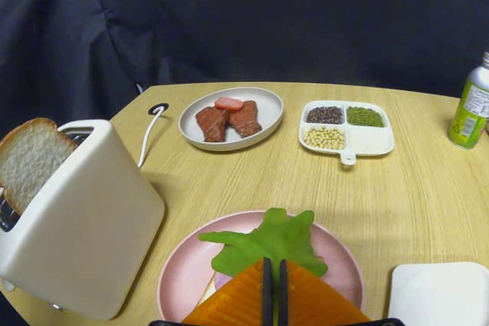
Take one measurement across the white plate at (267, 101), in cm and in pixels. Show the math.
Real span ≈ 20.0 cm
Opposite edges: (180, 128), (282, 110)
Span in pixels = √((282 - 180)² + (128 - 110)²) = 104 px
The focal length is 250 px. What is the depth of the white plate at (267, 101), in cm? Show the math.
Distance = focal length × real span / span in pixels = 250 × 20.0 / 104 = 48.1 cm
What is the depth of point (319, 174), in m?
0.357
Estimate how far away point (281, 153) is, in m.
0.401
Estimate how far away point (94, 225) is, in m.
0.180
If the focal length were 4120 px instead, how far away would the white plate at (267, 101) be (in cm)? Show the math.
Distance = focal length × real span / span in pixels = 4120 × 20.0 / 104 = 792.3 cm
